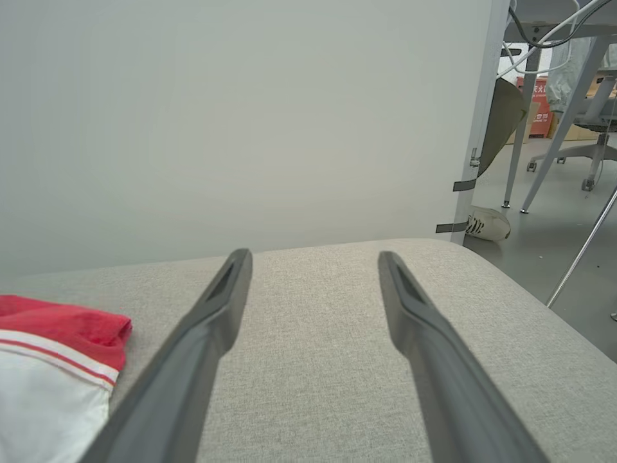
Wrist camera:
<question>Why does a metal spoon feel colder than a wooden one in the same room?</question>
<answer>Metal conducts heat away from your hand faster than wood does.</answer>
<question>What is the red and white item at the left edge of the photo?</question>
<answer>A piece of cloth</answer>
<question>How far does pixel (240, 410) lie from the point of view of this shot? No need to be exact.</question>
<answer>23 centimeters.</answer>
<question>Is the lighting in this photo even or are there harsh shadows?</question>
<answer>The lighting is soft and fairly even, without harsh shadows.</answer>
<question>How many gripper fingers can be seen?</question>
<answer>Two</answer>
<question>Which is farther out, the office chair at (613, 116) or pixel (247, 433)?</question>
<answer>The office chair at (613, 116).</answer>
